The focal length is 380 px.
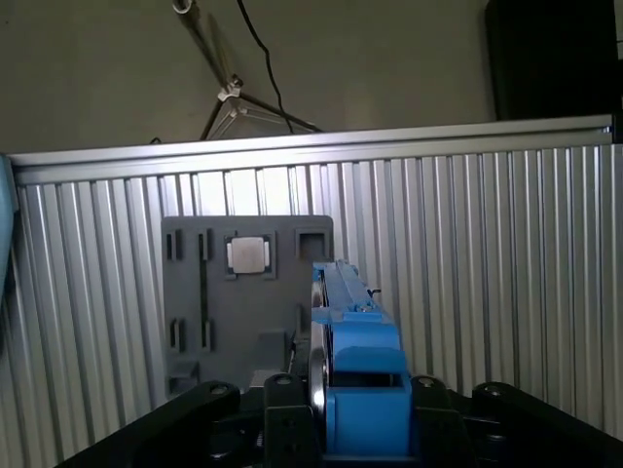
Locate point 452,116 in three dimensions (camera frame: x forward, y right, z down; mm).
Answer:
(1254, 459, -395)

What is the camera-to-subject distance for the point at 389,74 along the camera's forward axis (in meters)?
1.24

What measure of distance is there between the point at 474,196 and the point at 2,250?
557 mm

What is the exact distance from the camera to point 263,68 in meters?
1.20

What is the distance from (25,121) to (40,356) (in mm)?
1041

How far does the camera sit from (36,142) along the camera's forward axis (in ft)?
3.87

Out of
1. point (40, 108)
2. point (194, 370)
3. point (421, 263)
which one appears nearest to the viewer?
point (194, 370)

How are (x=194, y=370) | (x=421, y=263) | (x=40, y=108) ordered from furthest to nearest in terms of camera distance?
1. (x=40, y=108)
2. (x=421, y=263)
3. (x=194, y=370)

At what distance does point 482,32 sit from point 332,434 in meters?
1.48

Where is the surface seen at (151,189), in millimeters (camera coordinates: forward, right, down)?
(458, -196, -56)

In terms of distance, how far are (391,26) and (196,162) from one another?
1.05 metres

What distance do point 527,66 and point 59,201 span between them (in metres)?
1.28

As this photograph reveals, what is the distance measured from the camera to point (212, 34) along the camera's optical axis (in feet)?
3.91

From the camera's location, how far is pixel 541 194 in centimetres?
49.6

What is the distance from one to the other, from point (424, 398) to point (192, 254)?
400 mm

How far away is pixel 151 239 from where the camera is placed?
1.518ft

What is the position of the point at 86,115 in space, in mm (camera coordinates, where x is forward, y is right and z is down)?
(1183, -712, -378)

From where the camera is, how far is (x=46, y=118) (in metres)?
1.18

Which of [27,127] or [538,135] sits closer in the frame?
[538,135]

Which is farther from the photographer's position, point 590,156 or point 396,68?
point 396,68

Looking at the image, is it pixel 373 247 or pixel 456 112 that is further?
pixel 456 112

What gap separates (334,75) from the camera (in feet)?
4.01

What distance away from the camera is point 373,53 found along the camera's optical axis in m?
1.23
